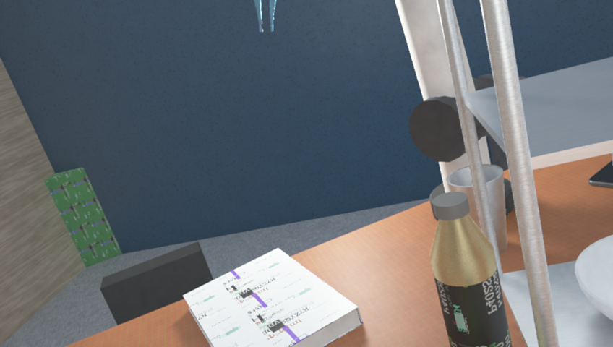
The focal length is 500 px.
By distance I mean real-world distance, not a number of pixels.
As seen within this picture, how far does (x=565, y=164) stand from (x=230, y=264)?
222.5cm

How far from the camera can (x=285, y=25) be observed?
106.02 inches

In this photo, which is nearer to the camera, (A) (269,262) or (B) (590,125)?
(B) (590,125)

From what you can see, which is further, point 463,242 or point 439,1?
point 439,1

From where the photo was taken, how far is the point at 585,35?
244.5 centimetres

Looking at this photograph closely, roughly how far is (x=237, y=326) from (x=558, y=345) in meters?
0.377

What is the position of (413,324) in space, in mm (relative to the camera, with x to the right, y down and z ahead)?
(121, 171, 571)

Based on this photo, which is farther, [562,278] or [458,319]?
[562,278]

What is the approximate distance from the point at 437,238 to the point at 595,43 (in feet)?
8.151

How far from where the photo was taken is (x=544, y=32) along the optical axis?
8.109 ft

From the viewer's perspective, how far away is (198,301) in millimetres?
709

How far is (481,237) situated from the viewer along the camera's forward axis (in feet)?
1.429

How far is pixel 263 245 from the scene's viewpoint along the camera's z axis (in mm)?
2942

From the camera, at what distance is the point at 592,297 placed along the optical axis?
1.471 feet

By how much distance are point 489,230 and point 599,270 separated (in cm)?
11.4

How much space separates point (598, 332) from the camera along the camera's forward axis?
47.0cm

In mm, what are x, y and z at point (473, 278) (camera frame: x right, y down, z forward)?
(144, 90, 431)
